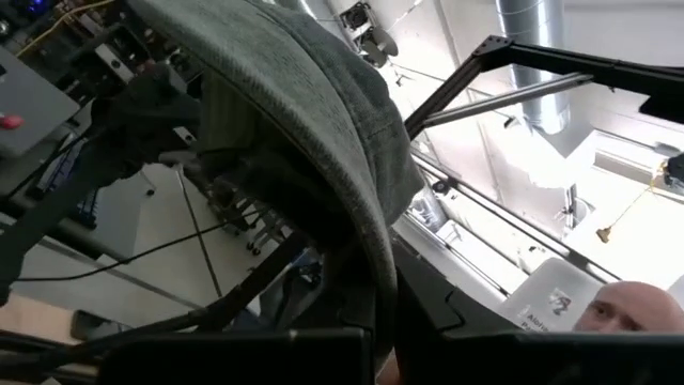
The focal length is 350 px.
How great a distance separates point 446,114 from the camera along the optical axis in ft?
2.364

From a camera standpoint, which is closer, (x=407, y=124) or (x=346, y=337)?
(x=346, y=337)

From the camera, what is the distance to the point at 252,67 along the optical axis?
0.075 metres

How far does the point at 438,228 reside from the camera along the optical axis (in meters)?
5.015

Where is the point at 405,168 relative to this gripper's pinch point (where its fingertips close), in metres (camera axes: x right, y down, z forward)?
(0.010, -0.028, 0.005)

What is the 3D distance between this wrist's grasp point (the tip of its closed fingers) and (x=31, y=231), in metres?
0.610

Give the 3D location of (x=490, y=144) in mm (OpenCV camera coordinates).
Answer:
(1534, -538, 3641)

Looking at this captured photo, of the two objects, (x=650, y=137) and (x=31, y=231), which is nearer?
(x=31, y=231)

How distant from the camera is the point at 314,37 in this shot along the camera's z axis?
9.7 cm

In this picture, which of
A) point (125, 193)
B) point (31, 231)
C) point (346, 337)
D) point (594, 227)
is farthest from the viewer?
point (594, 227)

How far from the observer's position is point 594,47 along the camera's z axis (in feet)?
6.715

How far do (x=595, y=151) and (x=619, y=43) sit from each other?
3.112 feet

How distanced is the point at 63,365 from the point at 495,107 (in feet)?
3.044

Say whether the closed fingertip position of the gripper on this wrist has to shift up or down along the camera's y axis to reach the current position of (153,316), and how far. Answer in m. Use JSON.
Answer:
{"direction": "down", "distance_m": 0.797}

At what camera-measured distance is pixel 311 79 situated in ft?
0.290

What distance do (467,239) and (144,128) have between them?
16.309 ft

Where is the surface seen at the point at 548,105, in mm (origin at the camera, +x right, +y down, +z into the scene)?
(1276, -566, 2145)

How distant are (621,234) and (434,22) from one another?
2332 mm

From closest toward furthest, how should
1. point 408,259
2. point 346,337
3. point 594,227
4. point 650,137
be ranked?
point 346,337
point 408,259
point 650,137
point 594,227

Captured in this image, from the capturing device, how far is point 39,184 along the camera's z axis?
0.812 metres

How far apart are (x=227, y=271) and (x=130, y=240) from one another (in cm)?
293.8

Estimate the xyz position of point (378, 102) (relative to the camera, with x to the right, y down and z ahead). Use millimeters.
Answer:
(10, -28, 103)

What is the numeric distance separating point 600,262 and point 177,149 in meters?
3.683

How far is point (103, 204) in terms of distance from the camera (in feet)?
3.281

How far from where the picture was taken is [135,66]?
0.290 meters

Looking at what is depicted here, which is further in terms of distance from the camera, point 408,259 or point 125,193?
point 125,193

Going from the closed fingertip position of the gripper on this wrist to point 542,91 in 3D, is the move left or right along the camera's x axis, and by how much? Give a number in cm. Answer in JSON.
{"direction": "right", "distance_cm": 36.1}
